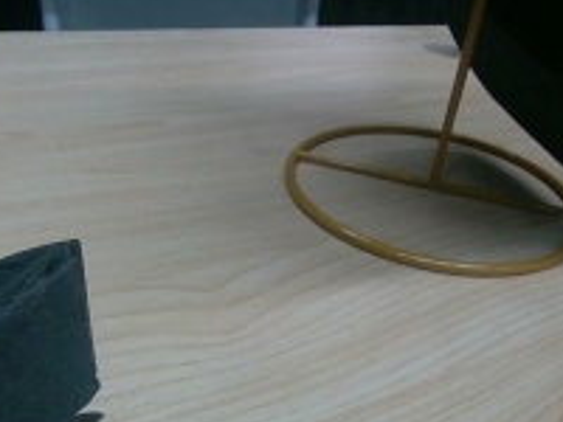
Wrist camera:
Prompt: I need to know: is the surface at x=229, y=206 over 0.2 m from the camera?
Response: yes

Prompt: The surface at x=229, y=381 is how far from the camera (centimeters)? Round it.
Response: 20 cm

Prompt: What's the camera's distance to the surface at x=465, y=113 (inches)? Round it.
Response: 17 in

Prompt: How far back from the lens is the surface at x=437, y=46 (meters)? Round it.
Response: 0.60 m

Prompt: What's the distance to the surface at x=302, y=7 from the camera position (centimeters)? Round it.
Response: 192 cm

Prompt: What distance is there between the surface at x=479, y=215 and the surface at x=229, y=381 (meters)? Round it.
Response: 0.17 m

